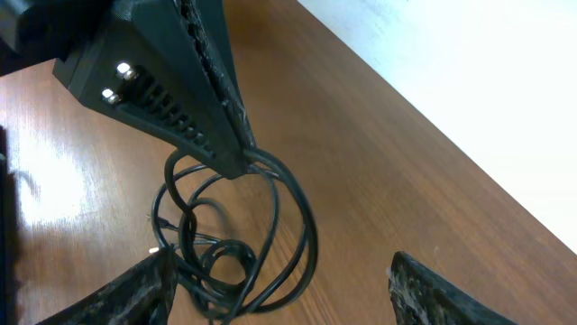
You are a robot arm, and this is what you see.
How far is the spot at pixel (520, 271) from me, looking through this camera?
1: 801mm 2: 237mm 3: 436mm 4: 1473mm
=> 3
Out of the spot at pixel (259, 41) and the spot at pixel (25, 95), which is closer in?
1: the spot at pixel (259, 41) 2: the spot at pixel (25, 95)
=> 2
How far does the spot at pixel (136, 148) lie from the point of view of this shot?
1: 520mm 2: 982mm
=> 1
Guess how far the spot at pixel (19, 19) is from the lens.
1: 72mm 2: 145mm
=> 1
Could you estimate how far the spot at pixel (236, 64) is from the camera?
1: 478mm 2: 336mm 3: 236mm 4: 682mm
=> 4
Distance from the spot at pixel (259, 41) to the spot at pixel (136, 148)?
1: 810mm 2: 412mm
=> 2
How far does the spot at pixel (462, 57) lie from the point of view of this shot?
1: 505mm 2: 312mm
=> 1
